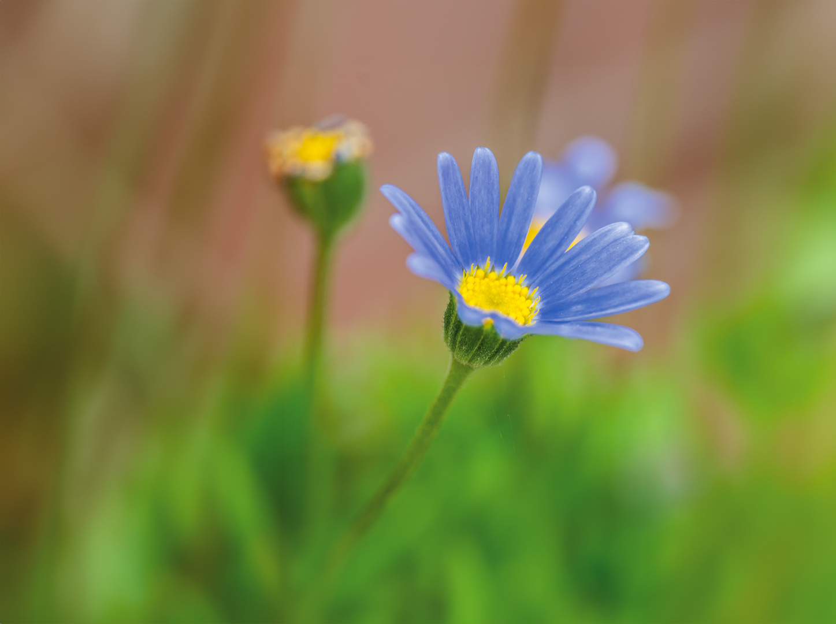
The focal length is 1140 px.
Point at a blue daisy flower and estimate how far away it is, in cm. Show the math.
Pixel: (531, 273)
Opposite edges: (381, 190), (651, 303)
Size in pixels = sqrt((651 - 381)^2 + (303 - 190)^2) = 293 px
Actual size ≈ 2.8 cm
Distance from the camera = focal length * actual size / size in pixels = 1140 * 2.8 / 293 = 10.9 cm
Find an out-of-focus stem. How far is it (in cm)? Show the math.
Pixel: (400, 469)
Opposite edges: (321, 590), (467, 366)
Size in pixels = sqrt((467 - 321)^2 + (590 - 366)^2) = 267 px
Actual size ≈ 2.5 cm
Distance from the camera = focal length * actual size / size in pixels = 1140 * 2.5 / 267 = 10.7 cm
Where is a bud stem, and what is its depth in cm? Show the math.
Pixel: (317, 310)
Opposite edges: (312, 399), (325, 233)
Size in pixels = sqrt((325 - 312)^2 + (399 - 233)^2) = 167 px
Actual size ≈ 1.8 cm
Distance from the camera = focal length * actual size / size in pixels = 1140 * 1.8 / 167 = 12.3 cm
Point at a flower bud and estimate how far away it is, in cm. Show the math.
Pixel: (323, 170)
Opposite edges: (310, 127), (340, 229)
Size in pixels = sqrt((340 - 310)^2 + (229 - 127)^2) = 106 px
Actual size ≈ 1.2 cm
Distance from the camera = focal length * actual size / size in pixels = 1140 * 1.2 / 106 = 12.9 cm
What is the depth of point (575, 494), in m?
0.178
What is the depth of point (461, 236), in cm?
11.2
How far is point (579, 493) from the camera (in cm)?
17.8
